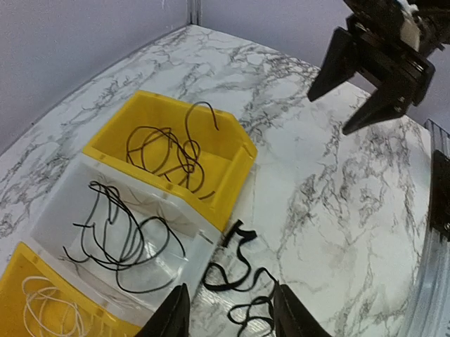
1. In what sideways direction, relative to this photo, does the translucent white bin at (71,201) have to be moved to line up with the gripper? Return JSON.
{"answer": "right"}
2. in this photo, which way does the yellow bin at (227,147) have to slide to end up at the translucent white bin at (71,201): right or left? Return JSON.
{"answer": "left"}
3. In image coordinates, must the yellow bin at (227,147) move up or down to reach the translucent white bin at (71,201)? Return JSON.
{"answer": "down"}
